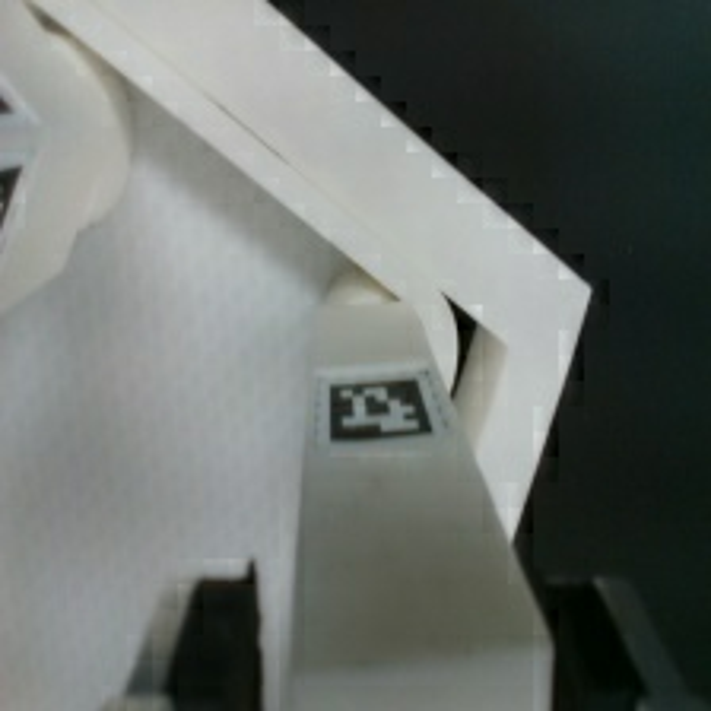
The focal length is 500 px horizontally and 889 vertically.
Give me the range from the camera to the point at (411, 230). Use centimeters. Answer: 15.5
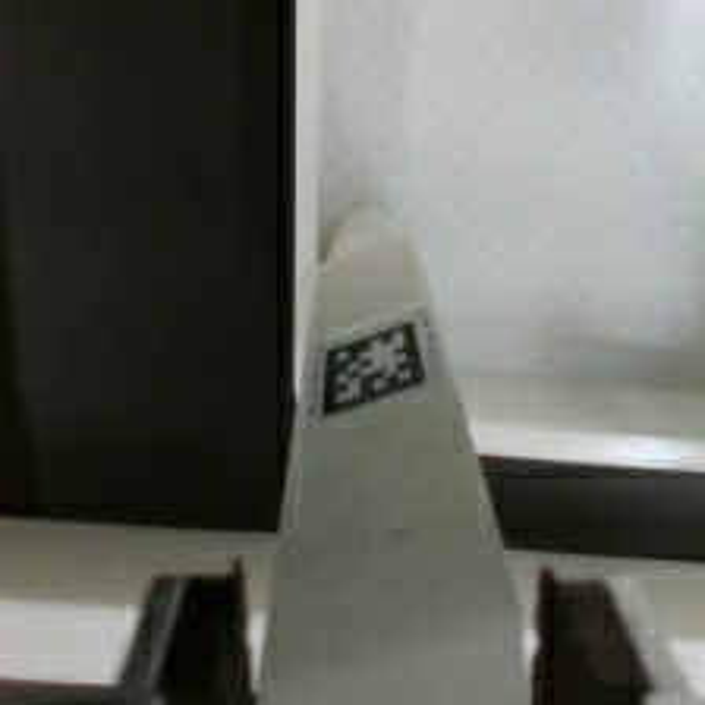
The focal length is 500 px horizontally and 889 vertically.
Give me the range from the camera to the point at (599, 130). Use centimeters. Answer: 17.4
